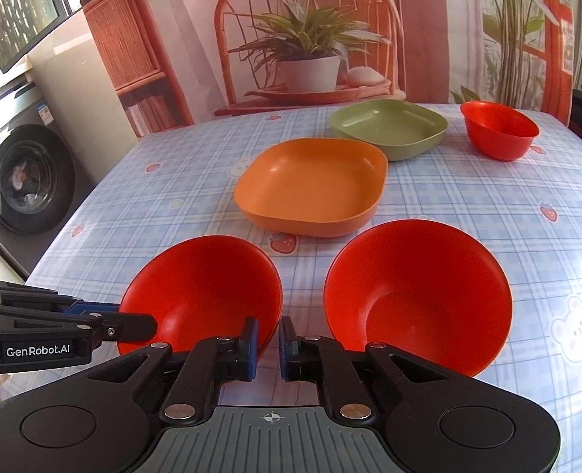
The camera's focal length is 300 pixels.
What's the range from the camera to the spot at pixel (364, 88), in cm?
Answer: The depth is 61.7 cm.
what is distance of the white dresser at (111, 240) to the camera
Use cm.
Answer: I can't tell, because I don't see any white dresser.
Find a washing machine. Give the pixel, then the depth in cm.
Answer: (22, 178), 90.4 cm
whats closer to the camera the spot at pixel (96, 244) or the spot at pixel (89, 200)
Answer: The spot at pixel (96, 244), it seems.
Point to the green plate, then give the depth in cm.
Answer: (390, 128), 38.9 cm
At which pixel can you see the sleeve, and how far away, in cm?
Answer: I don't see a sleeve.
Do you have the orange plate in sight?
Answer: Yes
